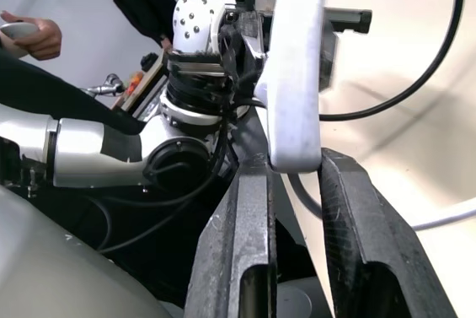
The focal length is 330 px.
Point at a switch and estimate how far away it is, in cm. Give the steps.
Pixel: (294, 69)
Edges: (262, 75), (318, 76)
Size in pixels = sqrt((318 - 262)^2 + (76 - 75)^2) = 56 px
True size ≈ 1.5 cm
Distance = focal length * true size / size in pixels = 330 * 1.5 / 56 = 8.8 cm
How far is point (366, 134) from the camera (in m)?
0.293
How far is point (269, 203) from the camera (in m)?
0.071
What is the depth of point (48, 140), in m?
0.303
